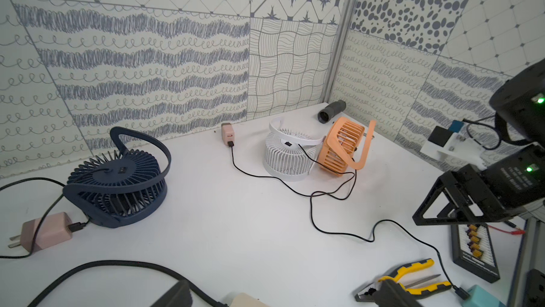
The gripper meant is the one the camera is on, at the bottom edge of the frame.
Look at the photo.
The pink plug adapter at <55, 232> is positioned to the gripper's left.
Along the gripper's pointing direction, the white round grille fan at <288, 163> lies ahead of the fingertips by 36.8 cm.
Measured along the approach axis, the fingertips are short of the orange desk fan at <342, 141> by 37.3 cm.
The side of the gripper that the orange desk fan at <342, 141> is on is the right.
The distance between the camera and the pink plug adapter at <55, 232> comes out to 29.9 cm.
